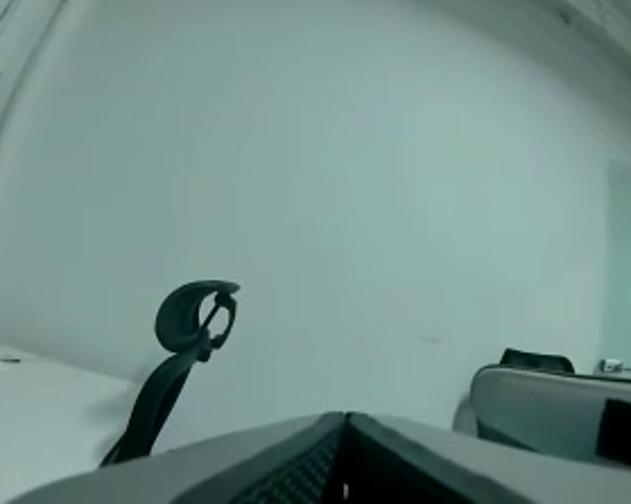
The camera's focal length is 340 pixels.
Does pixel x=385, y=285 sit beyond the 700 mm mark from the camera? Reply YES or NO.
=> YES
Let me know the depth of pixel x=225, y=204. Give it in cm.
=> About 119.2 cm
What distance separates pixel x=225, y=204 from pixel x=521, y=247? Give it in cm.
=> About 138.1 cm
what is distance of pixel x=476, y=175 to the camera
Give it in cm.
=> About 148.9 cm
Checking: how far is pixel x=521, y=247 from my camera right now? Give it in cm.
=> About 151.3 cm
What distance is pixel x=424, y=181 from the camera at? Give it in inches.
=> About 55.9 in
